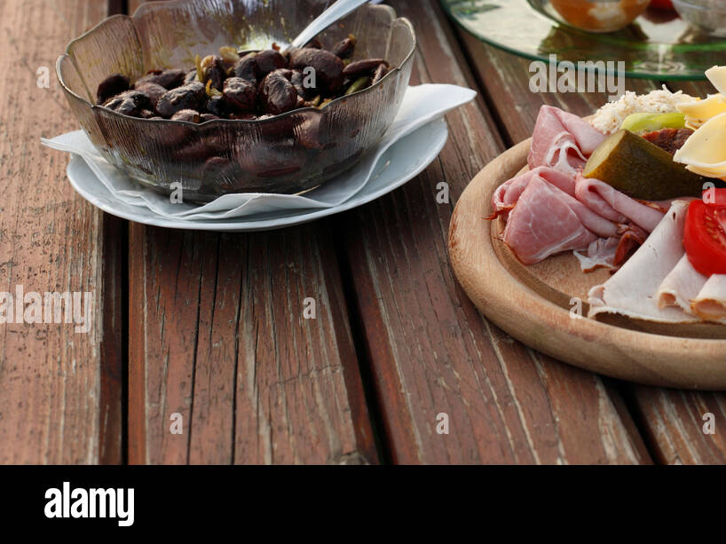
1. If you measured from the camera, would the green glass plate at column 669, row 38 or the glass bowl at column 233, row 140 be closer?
Closer: the glass bowl
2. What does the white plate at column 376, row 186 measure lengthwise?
Looks like 6.9 in.
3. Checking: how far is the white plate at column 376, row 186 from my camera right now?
That's 32.3 in.
